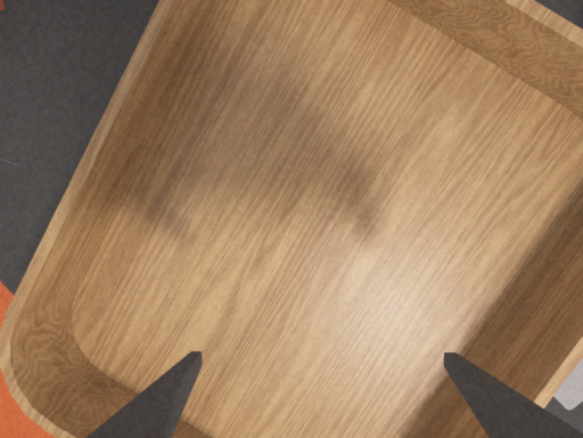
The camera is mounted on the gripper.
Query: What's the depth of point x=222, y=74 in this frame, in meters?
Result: 0.22 meters
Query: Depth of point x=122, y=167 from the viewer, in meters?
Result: 0.21 meters
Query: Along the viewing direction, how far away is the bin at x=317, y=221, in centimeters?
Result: 23 centimeters
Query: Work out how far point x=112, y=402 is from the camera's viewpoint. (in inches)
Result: 9 inches
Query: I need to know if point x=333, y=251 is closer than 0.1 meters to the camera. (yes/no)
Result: No
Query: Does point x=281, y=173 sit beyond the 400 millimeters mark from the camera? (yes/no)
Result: No
